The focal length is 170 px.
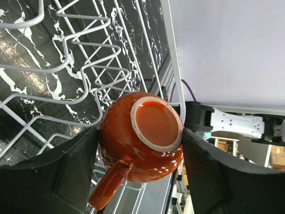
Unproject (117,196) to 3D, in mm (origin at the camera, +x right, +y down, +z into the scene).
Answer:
(-54, 179, 353)

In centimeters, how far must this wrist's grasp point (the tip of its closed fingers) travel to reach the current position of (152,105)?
2.5

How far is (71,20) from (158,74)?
0.342m

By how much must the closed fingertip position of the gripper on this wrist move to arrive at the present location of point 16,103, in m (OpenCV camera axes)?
(-0.125, -0.024, 0.022)

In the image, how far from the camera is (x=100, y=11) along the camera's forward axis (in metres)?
0.275

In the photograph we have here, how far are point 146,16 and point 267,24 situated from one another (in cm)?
38.7

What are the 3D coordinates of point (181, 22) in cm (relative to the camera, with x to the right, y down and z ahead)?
(13.4, -30.1, 60.3)

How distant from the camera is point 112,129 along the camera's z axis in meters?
0.136

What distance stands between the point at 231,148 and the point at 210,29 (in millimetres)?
3656

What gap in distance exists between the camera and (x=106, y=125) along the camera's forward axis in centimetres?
14.2

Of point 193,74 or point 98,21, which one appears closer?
point 98,21

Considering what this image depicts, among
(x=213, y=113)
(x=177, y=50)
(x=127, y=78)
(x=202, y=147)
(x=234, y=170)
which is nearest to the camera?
(x=234, y=170)

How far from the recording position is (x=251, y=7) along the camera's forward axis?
0.508m

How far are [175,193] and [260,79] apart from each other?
0.619 m

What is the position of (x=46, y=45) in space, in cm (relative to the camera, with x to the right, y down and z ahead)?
(-11.1, -7.2, 19.6)

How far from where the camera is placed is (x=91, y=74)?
26.4 centimetres

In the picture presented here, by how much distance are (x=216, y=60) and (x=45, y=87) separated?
640mm

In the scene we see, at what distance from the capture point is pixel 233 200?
0.067m

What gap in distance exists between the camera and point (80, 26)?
0.239m

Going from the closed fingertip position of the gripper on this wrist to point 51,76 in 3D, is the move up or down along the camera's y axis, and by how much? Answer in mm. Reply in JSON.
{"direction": "up", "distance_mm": 57}

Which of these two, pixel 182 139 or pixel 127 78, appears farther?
pixel 127 78

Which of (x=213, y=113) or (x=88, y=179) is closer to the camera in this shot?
(x=88, y=179)

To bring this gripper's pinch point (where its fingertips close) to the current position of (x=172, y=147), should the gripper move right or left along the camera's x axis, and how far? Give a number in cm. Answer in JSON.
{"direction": "right", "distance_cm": 2.5}

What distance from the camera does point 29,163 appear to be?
6.9cm

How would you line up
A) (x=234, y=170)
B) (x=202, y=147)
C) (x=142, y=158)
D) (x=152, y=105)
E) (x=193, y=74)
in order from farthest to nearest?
(x=193, y=74), (x=152, y=105), (x=142, y=158), (x=202, y=147), (x=234, y=170)

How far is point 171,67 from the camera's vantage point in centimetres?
63.6

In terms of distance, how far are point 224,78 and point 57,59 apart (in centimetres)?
68.1
